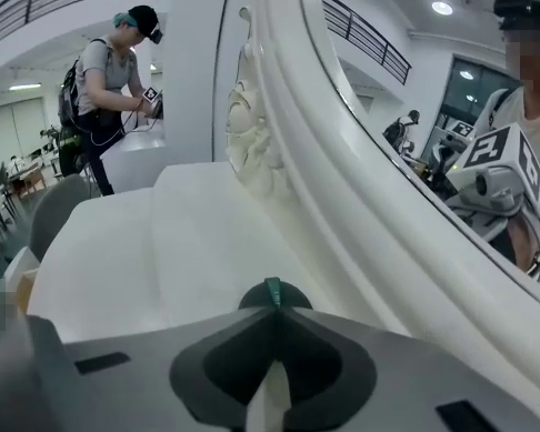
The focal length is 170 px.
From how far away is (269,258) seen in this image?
0.147 metres

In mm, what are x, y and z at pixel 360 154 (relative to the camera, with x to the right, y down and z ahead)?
(48, -33, 80)

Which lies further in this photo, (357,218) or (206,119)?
(206,119)

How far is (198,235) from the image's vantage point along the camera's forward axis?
166 millimetres

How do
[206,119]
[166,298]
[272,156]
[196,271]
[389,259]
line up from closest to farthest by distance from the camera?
[389,259] → [166,298] → [196,271] → [272,156] → [206,119]

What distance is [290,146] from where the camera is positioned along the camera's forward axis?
11.4 cm

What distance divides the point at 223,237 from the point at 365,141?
14.7 centimetres

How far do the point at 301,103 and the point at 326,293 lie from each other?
0.436ft

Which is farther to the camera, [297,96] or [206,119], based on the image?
[206,119]

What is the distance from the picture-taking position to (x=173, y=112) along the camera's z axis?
0.703 meters

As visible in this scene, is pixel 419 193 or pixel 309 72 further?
pixel 309 72

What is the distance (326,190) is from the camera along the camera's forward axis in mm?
91

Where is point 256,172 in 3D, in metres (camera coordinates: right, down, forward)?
(-0.017, -0.053, 0.203)

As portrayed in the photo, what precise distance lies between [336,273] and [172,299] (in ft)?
0.399

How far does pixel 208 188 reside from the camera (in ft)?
0.802

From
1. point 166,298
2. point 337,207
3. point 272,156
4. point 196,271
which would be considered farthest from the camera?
point 272,156

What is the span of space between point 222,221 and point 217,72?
2.808 ft

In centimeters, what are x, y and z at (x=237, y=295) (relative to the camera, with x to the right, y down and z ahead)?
(-2.5, 6.0, 11.9)

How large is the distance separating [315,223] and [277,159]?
79 millimetres

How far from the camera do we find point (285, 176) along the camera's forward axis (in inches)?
5.69

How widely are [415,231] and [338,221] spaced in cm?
3.8

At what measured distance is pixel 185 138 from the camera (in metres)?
0.798

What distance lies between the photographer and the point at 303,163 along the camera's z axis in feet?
0.343
